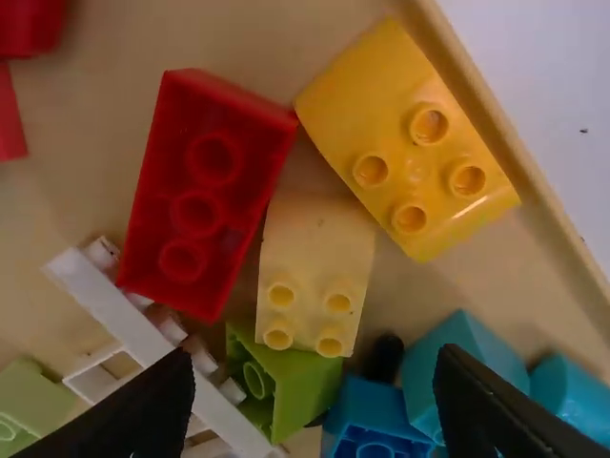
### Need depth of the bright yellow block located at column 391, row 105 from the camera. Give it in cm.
Approximately 8.6 cm.

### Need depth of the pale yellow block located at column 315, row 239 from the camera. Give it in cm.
Approximately 10.8 cm.

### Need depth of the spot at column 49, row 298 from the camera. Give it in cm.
Approximately 15.0 cm.

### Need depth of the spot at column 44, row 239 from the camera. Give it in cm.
Approximately 13.7 cm.

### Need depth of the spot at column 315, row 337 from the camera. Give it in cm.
Approximately 11.9 cm.

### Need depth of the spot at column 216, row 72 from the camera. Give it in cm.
Approximately 10.5 cm.

